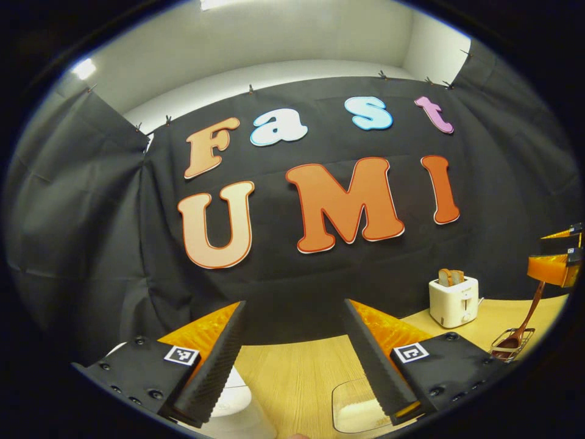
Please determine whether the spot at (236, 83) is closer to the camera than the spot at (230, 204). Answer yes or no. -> no
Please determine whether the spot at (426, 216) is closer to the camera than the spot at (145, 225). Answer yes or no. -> yes
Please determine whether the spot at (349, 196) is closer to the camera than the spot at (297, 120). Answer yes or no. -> yes
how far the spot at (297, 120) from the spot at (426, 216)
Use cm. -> ~60.1 cm
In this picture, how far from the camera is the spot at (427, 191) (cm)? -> ~50.4 cm
